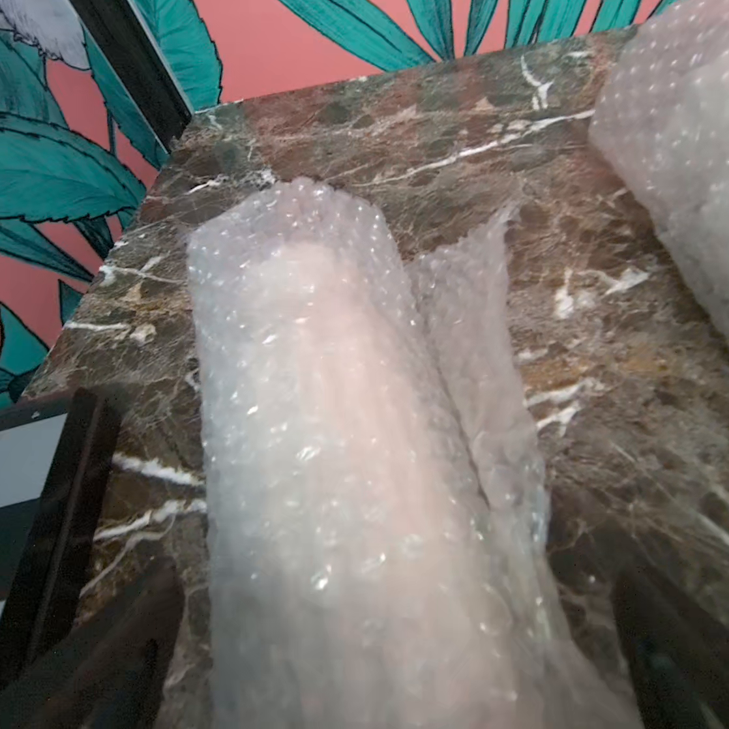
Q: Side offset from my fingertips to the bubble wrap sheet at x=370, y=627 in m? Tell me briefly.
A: Looks like 0.005m to the left.
